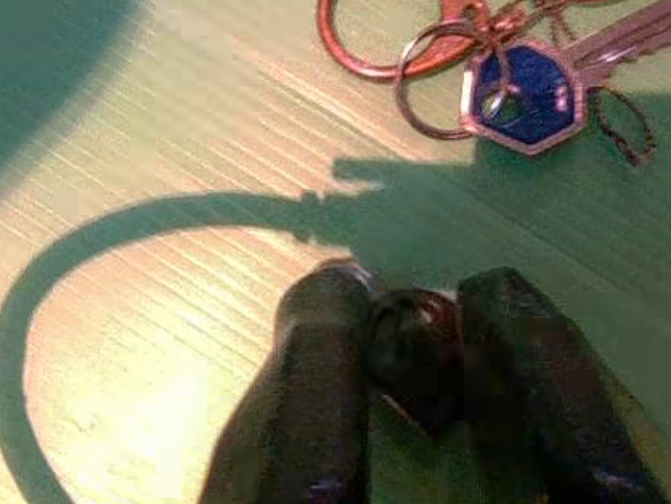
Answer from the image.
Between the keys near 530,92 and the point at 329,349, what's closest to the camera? the point at 329,349
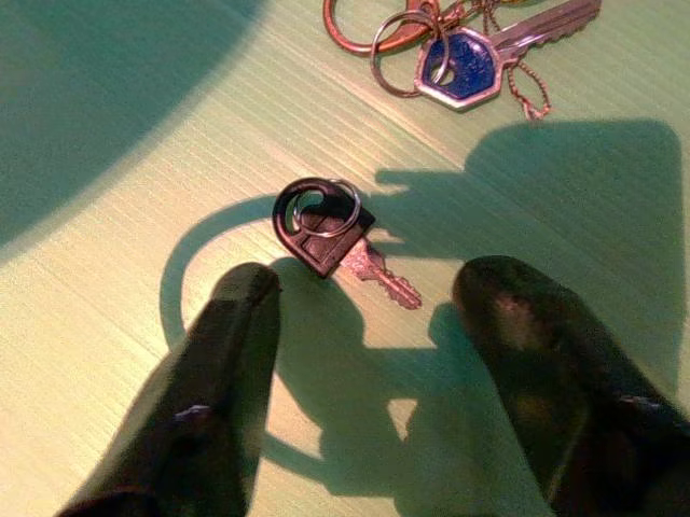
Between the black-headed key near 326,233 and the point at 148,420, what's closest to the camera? the point at 148,420
